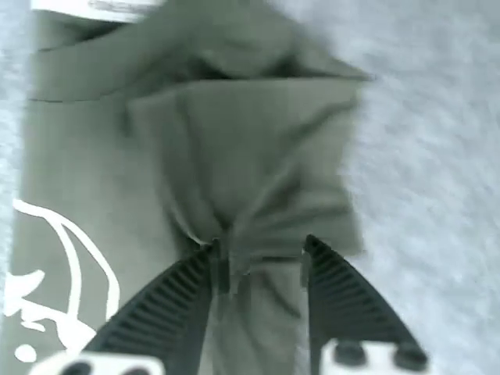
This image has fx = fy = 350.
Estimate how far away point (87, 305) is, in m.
0.181
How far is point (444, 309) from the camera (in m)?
0.173
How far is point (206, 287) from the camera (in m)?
0.113
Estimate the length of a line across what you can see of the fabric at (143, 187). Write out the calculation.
True span ≈ 14.8 cm
Endpoints: (22, 184), (347, 194)
Span in the image = √((347 − 22)² + (194 − 184)²) = 325 px
